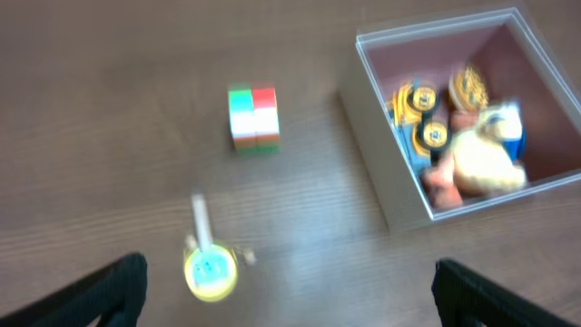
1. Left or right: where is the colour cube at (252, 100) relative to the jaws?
Left.
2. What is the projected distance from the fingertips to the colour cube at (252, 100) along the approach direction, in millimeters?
Roughly 241 millimeters.
